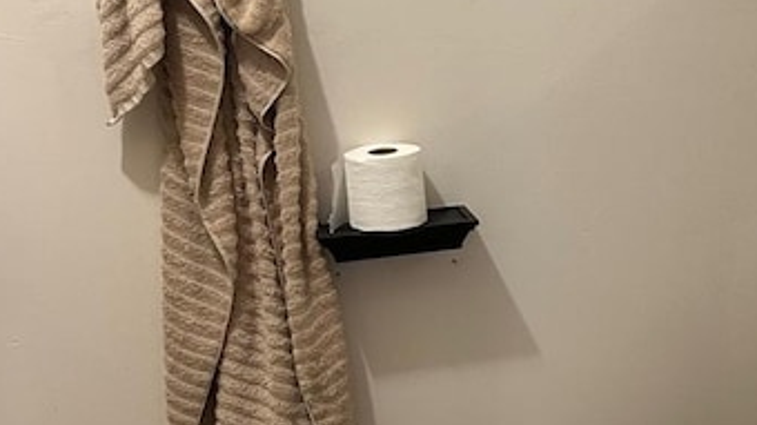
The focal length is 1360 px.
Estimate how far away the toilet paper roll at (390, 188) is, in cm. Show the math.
Endpoints: (384, 144), (384, 233)
Actual size ≈ 12.2 cm
Apparent size = 233 − 144 = 89 px
Distance = focal length × actual size ÷ apparent size = 1360 × 12.2 ÷ 89 = 186.4 cm
